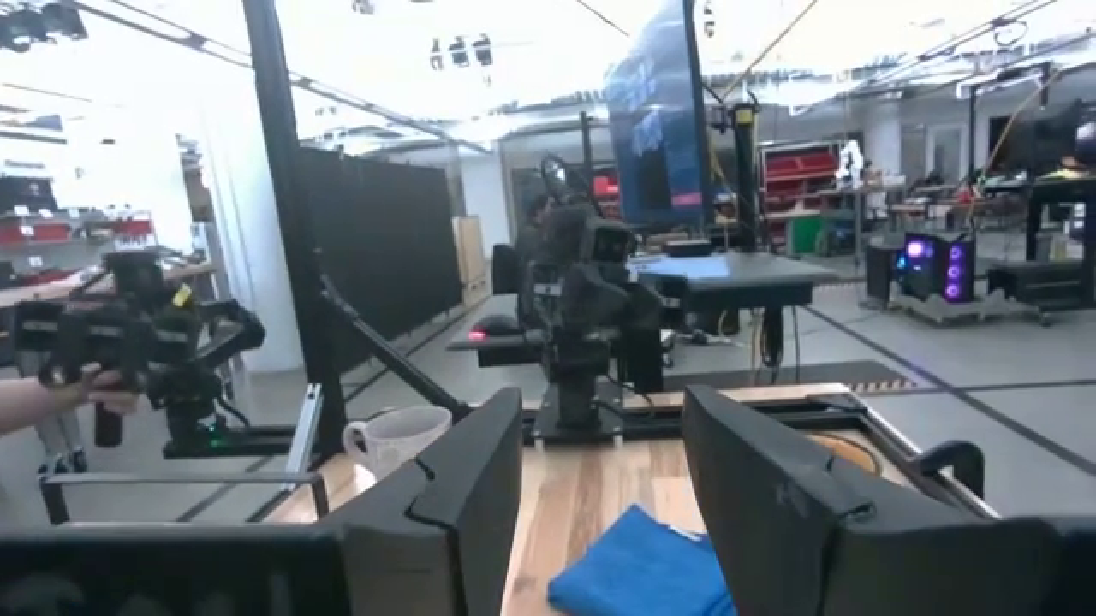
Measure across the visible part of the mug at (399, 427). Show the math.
Real size ≈ 11.6 cm
Edge pixels: (352, 459), (432, 406)
Apparent size = √((432 − 352)² + (459 − 406)²) = 96 px
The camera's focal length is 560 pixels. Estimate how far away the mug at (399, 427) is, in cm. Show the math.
Depth = focal length × real size ÷ apparent size = 560 × 11.6 ÷ 96 = 67.7 cm
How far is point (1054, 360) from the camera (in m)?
3.254
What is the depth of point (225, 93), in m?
3.571
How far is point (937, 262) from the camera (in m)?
4.201
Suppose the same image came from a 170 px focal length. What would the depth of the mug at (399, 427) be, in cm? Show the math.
Depth = focal length × real size ÷ apparent size = 170 × 11.6 ÷ 96 = 20.5 cm
